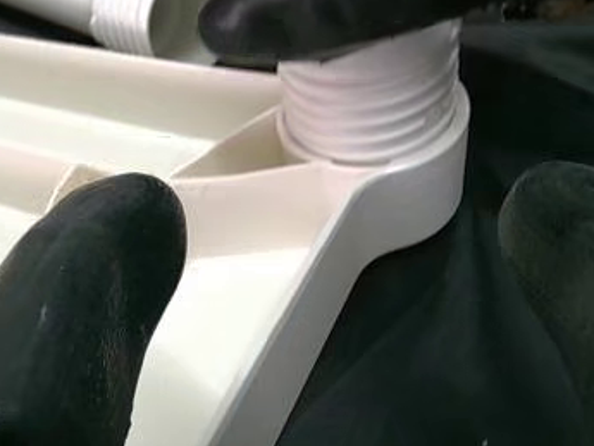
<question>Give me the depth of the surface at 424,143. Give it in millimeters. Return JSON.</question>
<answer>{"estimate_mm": 180}</answer>
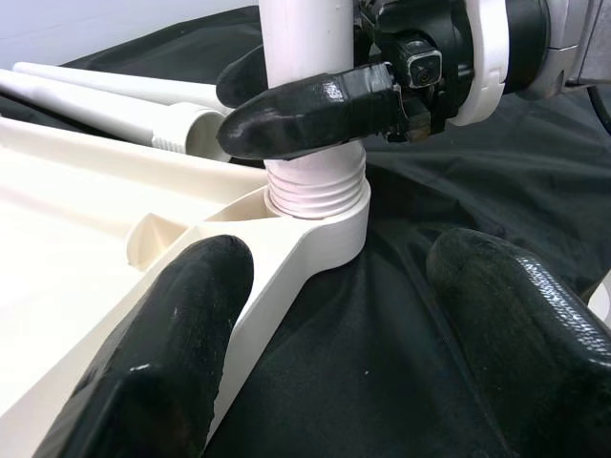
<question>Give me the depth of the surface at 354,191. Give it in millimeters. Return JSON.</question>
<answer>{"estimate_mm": 178}</answer>
